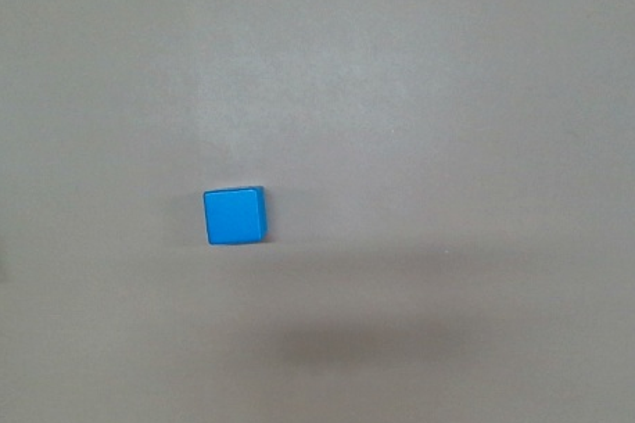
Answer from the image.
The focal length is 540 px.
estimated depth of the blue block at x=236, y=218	0.493 m
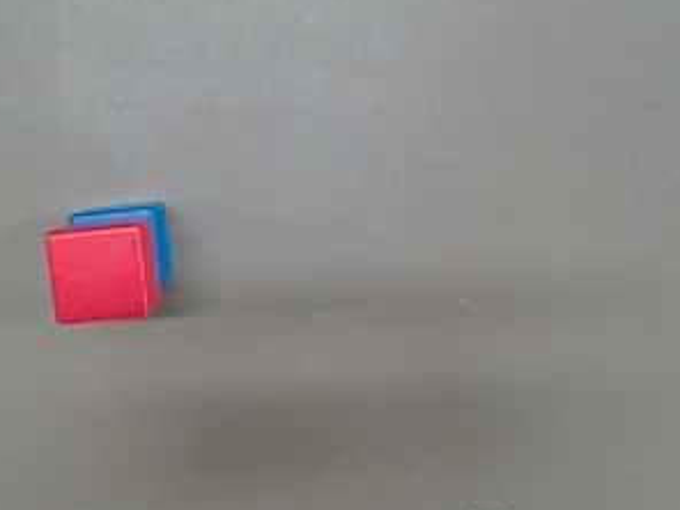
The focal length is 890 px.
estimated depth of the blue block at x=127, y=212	0.511 m
